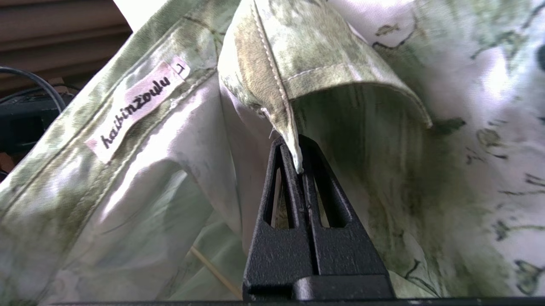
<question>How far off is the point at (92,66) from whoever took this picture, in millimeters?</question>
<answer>The camera is 1403 mm from the point at (92,66).</answer>
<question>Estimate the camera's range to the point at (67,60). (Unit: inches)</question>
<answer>I'd say 52.2 in.</answer>
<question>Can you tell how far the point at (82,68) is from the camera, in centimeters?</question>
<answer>About 137.5 cm.</answer>
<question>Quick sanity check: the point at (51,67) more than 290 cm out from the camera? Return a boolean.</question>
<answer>False</answer>
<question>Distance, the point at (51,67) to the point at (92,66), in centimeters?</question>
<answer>16.9 cm or so.</answer>
